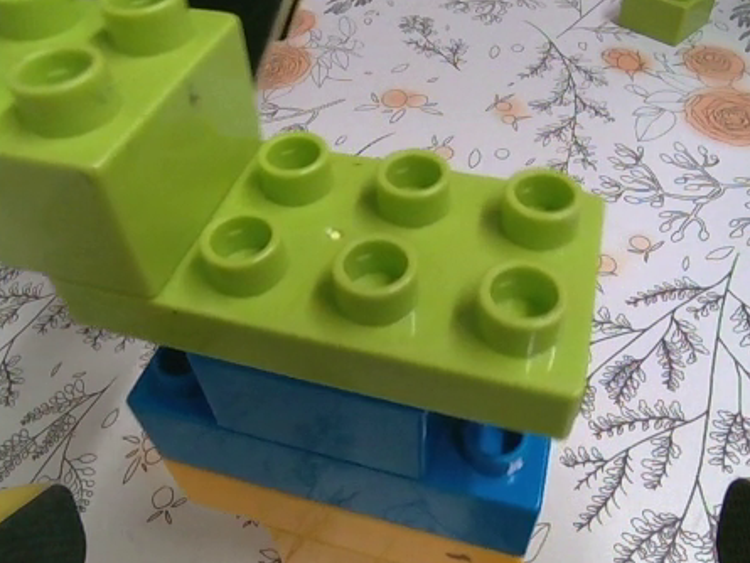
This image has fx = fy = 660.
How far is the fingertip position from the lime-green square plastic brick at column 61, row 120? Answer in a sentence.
It measures 2.6 inches.
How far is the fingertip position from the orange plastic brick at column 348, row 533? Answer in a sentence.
It measures 0.7 inches.
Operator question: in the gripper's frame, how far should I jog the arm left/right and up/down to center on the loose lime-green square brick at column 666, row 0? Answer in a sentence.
Move 4.9 inches to the right and 2.1 inches up.
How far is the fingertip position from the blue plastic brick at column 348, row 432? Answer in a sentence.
It measures 0.8 inches.
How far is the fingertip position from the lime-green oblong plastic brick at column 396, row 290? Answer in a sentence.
It measures 1.8 inches.
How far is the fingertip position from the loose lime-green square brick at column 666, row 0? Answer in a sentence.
It measures 11.2 inches.
